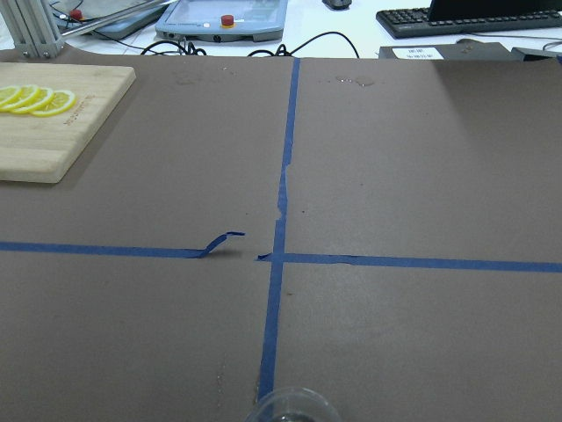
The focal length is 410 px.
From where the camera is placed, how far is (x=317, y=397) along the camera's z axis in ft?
0.882

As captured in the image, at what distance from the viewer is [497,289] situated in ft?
1.078

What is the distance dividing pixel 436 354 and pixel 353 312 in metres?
0.065

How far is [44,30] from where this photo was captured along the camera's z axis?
0.601m

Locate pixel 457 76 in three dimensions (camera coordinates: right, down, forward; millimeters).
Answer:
(254, -194, 590)

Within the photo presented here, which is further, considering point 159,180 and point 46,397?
point 159,180

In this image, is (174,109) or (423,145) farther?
(174,109)

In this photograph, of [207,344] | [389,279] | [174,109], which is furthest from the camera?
[174,109]

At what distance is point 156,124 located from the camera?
0.506 metres

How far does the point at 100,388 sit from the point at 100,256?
12.0 cm

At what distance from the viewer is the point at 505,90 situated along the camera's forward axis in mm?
559

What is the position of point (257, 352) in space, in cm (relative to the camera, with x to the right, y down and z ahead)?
(-1.7, 10.3, 29.2)

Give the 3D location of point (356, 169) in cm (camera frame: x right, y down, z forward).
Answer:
(8.1, -4.4, 43.9)

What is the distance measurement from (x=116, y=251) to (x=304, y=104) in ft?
1.004

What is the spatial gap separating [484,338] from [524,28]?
95.8 cm

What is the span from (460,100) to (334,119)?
177mm

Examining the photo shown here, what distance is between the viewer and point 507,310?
31.5cm

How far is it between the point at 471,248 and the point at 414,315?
0.307ft

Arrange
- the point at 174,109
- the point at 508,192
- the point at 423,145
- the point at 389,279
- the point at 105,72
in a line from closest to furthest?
the point at 389,279
the point at 508,192
the point at 423,145
the point at 174,109
the point at 105,72

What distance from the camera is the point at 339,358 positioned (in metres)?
0.288

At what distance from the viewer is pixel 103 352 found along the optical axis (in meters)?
0.293

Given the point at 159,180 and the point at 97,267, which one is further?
the point at 159,180

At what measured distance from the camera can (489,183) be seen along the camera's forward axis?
1.385 feet
